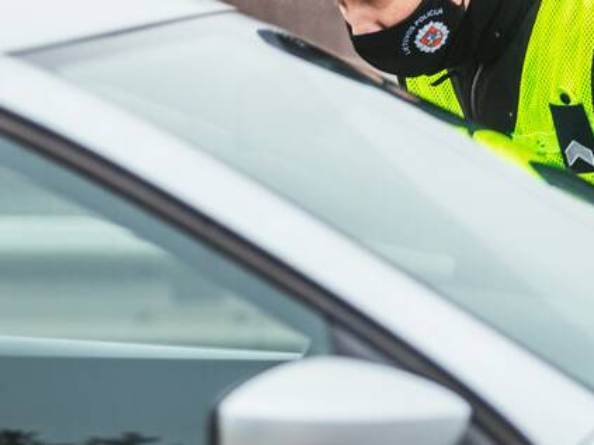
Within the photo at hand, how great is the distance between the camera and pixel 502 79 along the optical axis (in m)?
5.25

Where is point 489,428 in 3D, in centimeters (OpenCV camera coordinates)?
(17, 18, 280)

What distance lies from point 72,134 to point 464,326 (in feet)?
1.30

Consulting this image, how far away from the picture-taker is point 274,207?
2.96 metres

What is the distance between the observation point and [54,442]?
10.3ft

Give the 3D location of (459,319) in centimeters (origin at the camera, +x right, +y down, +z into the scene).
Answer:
(15, 9, 290)

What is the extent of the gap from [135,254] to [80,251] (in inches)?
68.4

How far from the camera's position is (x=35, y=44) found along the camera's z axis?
320 centimetres

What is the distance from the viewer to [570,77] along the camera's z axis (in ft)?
16.4

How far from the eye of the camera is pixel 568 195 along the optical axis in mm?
3776

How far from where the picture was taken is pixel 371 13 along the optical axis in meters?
5.31

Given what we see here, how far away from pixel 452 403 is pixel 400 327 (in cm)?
15

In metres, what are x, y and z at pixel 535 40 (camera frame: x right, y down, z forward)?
(0.37, -0.29, 5.10)

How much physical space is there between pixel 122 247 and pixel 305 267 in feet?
1.12

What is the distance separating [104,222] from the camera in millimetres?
2998

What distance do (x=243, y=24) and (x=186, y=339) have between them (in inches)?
15.4

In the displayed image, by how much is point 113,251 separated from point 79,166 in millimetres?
424

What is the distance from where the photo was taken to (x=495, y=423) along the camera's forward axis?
280 cm
